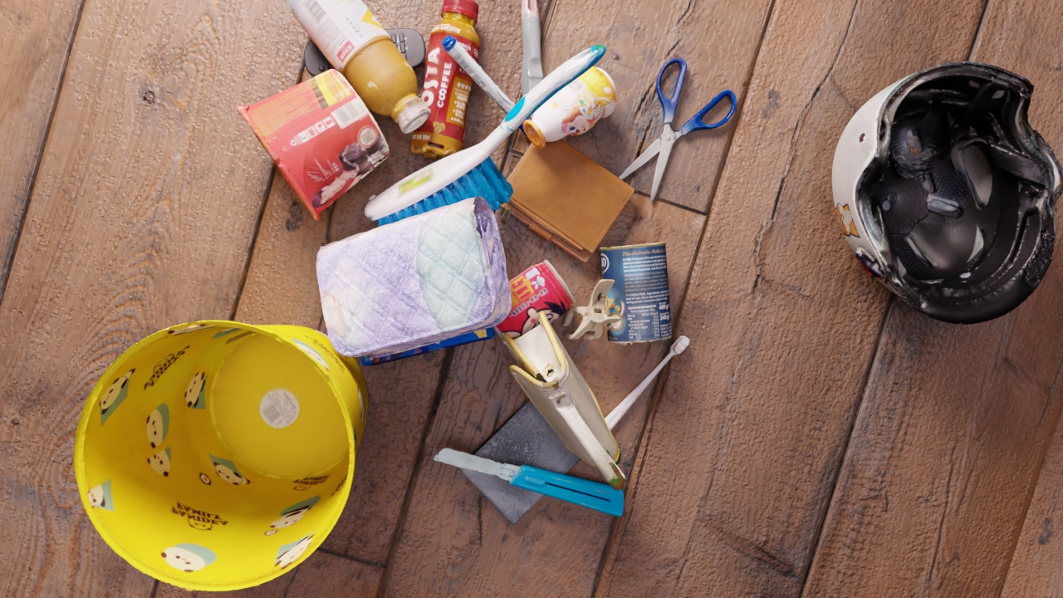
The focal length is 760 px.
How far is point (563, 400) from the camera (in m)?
0.773
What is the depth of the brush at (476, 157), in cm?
81.5
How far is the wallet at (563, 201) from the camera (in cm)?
88.0
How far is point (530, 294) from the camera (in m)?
0.834
